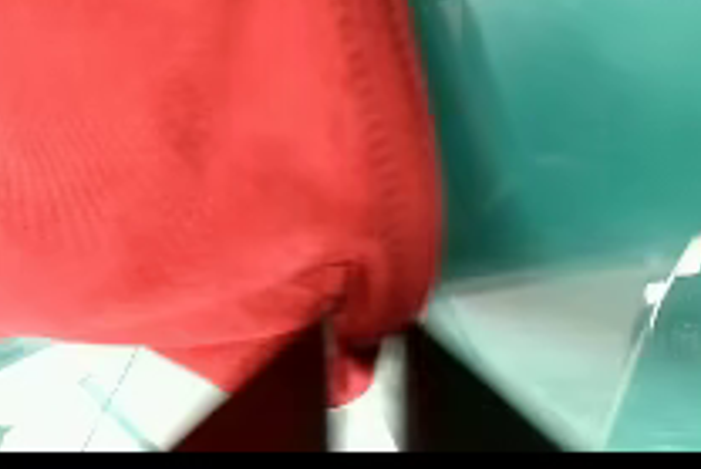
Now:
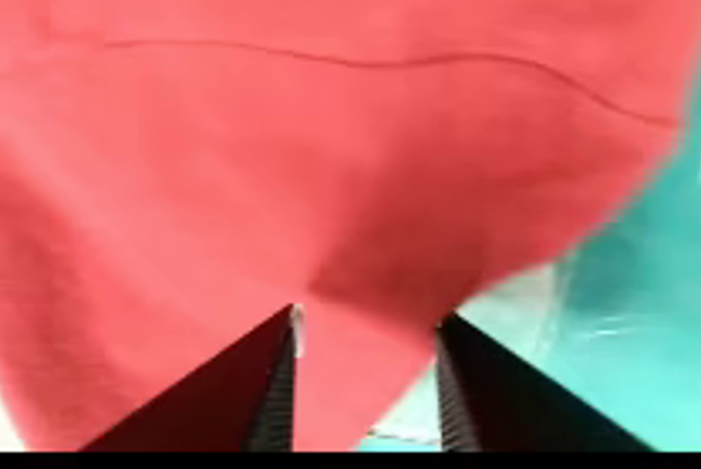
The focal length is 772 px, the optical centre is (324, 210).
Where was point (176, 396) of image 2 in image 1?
on the gripper
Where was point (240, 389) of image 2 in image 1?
on the gripper
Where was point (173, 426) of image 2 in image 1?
on the gripper
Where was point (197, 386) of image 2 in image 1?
on the gripper
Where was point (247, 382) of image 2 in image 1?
on the gripper
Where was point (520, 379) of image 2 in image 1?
on the gripper
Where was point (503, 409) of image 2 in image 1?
on the gripper
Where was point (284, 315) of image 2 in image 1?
on the gripper
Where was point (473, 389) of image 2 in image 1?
on the gripper
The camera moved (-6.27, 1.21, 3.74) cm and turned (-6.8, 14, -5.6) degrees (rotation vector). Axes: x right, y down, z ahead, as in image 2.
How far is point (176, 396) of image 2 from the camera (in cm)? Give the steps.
In image 1: it moves with the camera, so can't triangulate
Depth by eye ≈ 11.8 cm
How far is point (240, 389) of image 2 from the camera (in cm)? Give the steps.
In image 1: it moves with the camera, so can't triangulate
Depth by eye ≈ 12.2 cm
